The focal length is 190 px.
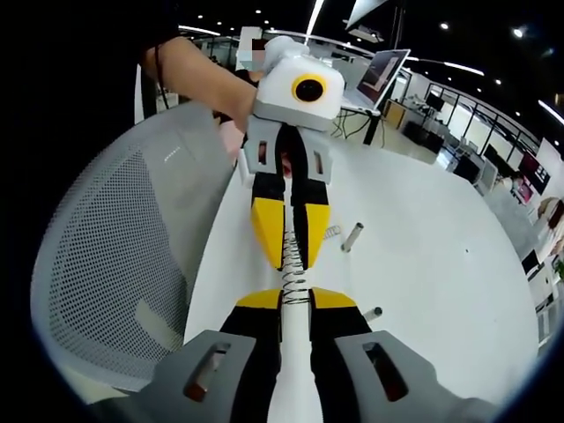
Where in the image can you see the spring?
(293, 274)

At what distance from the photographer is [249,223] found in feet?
0.953

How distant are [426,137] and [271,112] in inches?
207.68

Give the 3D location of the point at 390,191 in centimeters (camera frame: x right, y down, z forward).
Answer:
(25.7, -4.3, 42.6)

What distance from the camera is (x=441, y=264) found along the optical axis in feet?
0.896

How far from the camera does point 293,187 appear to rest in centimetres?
16.3

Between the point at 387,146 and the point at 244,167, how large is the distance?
11.334ft

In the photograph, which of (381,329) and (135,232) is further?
(381,329)

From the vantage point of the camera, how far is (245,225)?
0.286m

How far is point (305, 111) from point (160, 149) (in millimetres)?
214

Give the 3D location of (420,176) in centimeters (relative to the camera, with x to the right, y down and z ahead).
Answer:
(46.9, -11.4, 54.5)

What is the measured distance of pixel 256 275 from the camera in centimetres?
22.9

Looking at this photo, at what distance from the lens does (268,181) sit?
137 millimetres

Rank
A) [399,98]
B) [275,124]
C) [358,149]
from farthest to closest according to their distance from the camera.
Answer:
[399,98], [358,149], [275,124]

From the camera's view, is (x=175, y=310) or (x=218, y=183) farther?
(x=218, y=183)

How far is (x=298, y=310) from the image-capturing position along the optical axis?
20.1 cm

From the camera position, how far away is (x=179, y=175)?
248 millimetres

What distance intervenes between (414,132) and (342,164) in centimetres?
489.4
